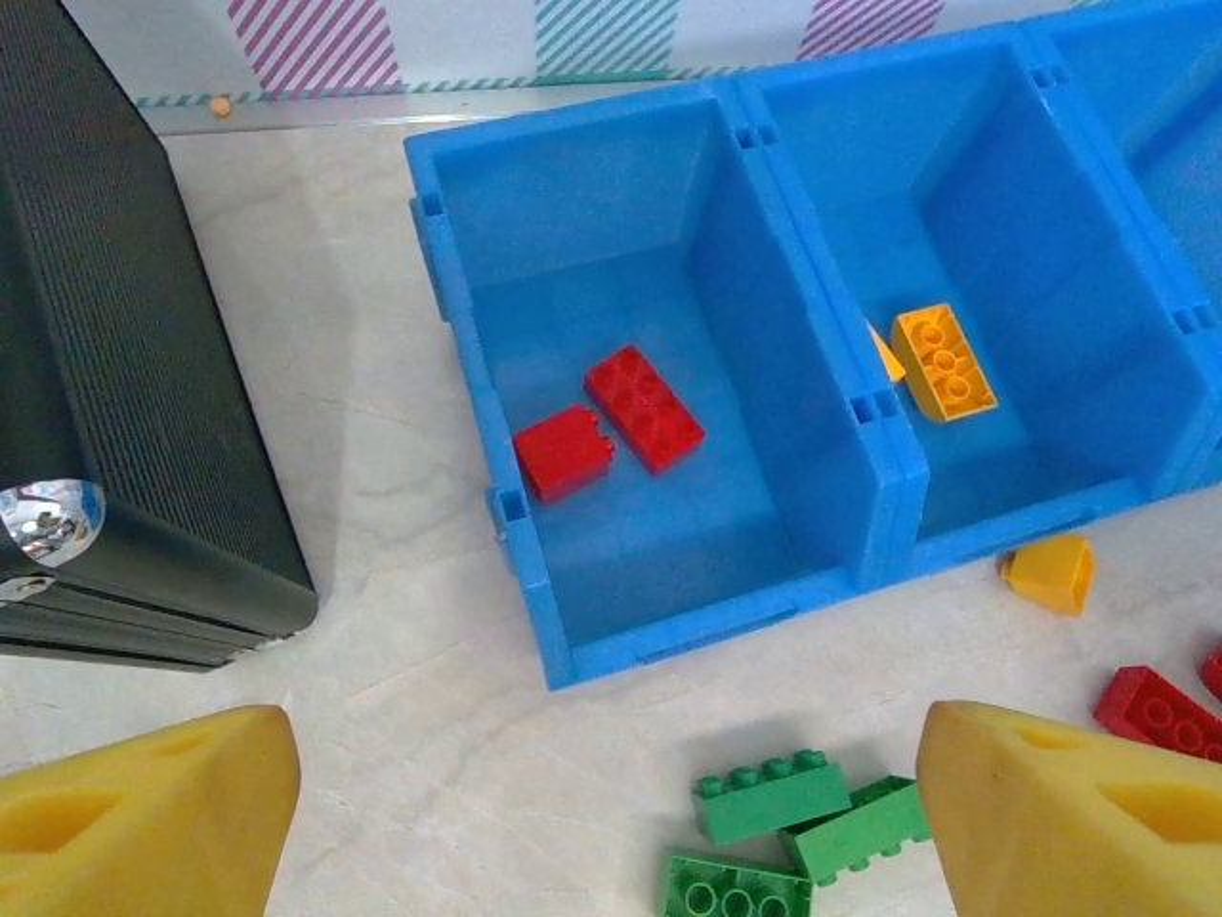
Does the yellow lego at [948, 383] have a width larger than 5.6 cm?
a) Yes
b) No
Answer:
b
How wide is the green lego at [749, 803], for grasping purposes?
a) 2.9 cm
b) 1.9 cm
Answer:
a
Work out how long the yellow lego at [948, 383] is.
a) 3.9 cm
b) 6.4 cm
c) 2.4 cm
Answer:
b
